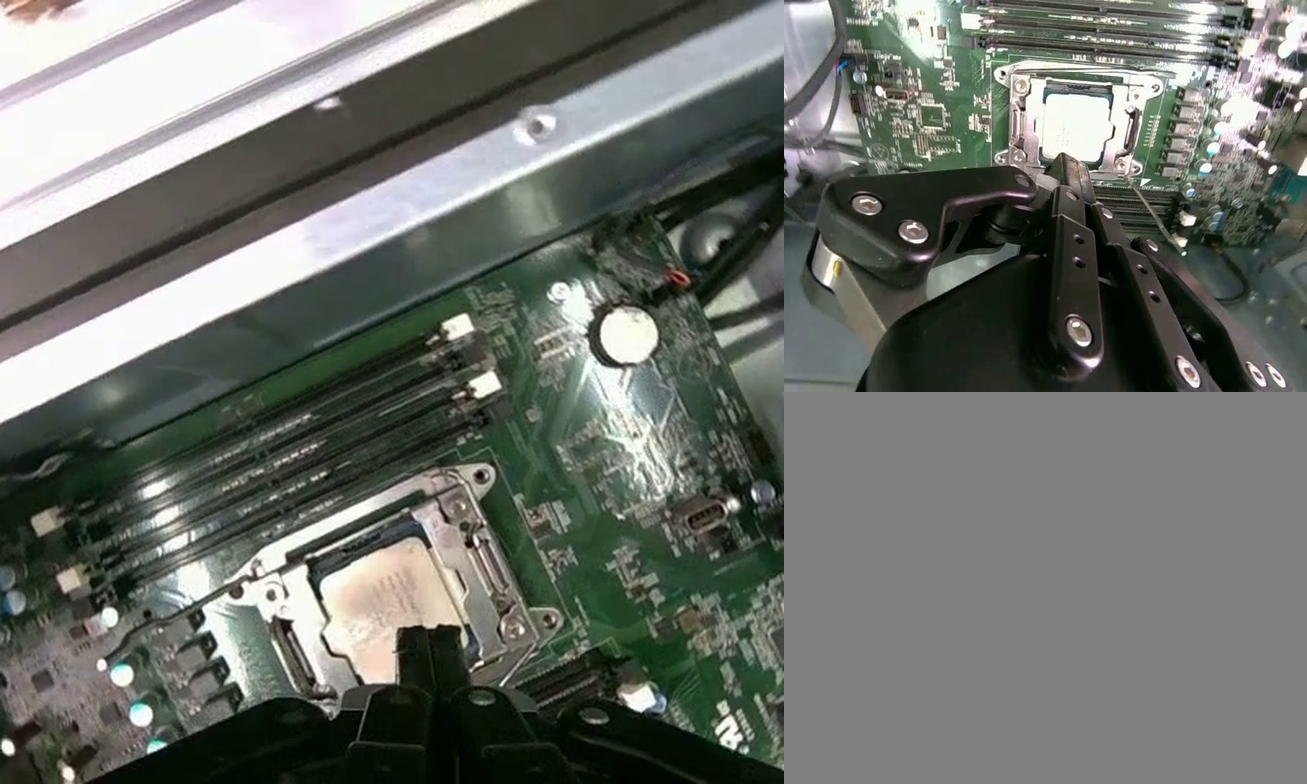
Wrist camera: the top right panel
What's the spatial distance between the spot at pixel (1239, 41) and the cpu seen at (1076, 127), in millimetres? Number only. 99
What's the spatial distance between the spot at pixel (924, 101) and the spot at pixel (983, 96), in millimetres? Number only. 38
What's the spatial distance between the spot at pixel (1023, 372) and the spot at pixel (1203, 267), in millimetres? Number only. 221
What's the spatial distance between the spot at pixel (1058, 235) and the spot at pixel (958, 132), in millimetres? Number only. 148
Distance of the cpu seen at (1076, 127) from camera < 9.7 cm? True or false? False.
